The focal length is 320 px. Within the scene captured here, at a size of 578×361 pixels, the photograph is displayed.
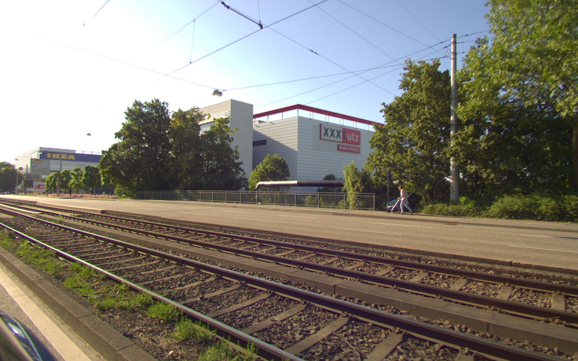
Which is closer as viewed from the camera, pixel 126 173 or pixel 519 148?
pixel 519 148

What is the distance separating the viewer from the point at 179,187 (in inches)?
2000

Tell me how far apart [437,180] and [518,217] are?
17.1 ft

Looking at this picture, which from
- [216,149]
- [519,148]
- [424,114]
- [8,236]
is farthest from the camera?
[216,149]

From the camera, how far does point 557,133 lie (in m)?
20.8

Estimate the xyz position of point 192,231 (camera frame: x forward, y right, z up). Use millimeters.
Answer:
(12740, -3860, -1996)

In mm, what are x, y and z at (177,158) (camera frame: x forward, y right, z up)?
(49742, -17593, 3278)

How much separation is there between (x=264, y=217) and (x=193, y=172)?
1242 inches

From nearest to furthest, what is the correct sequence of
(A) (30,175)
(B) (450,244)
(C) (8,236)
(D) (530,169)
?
(B) (450,244)
(C) (8,236)
(D) (530,169)
(A) (30,175)

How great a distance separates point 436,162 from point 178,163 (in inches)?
1355

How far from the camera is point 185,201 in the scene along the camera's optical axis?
135 feet

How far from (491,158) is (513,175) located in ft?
9.06

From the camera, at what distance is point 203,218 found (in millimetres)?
18912

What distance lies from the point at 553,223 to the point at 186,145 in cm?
4142

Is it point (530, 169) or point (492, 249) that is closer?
point (492, 249)

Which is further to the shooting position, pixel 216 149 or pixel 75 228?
pixel 216 149

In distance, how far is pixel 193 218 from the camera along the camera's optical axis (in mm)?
18798

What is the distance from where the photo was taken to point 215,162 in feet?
168

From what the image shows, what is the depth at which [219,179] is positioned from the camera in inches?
1697

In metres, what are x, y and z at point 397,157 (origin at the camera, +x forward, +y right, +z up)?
(23.97, 8.08, 1.64)

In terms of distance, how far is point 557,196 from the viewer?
17691 mm

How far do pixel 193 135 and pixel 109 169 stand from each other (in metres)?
13.8

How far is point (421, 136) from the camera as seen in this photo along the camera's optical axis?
70.0 ft
